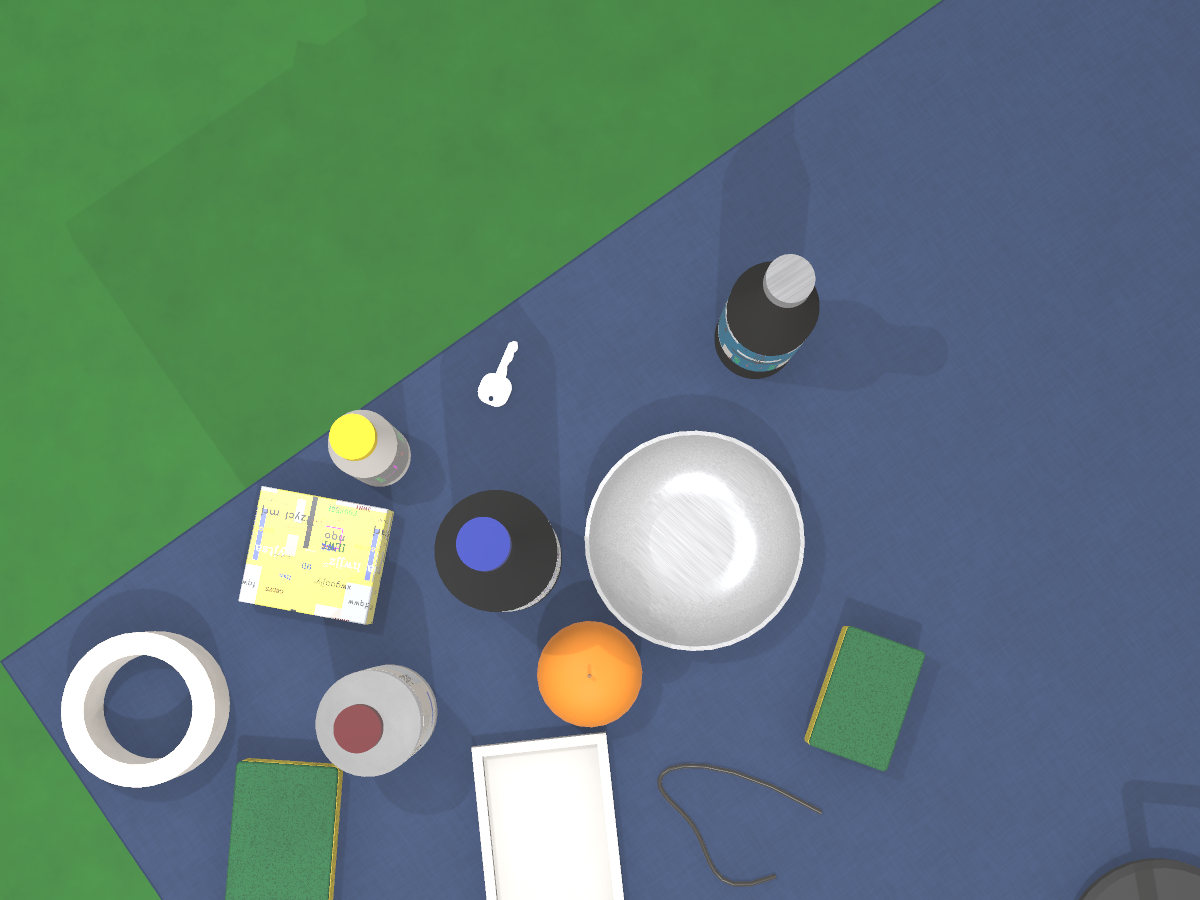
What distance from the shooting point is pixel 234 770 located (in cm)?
121.9

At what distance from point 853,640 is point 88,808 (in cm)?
122.0

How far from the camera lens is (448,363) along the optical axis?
4.090 ft

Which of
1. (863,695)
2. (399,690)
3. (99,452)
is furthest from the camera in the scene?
(99,452)

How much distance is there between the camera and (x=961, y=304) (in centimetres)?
125.2

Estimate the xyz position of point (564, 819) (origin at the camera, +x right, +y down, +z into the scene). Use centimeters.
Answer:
(-2.6, 26.6, 121.3)

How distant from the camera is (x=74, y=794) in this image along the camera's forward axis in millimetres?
2062

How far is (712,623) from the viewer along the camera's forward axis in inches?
47.74

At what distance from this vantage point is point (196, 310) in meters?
2.118

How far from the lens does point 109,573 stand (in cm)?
208.7

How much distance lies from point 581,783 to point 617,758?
1.24 inches

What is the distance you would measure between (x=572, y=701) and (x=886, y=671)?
0.738 feet

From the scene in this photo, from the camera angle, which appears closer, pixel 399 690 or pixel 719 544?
pixel 399 690

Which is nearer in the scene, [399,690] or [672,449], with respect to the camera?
[399,690]

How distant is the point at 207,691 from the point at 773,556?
41.2 centimetres

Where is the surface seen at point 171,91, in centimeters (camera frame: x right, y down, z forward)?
(-54.5, -45.6, 214.4)

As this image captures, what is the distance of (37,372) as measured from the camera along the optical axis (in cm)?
211.0

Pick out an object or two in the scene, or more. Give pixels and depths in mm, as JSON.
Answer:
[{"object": "bottle", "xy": [369, 448], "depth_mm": 1097}]
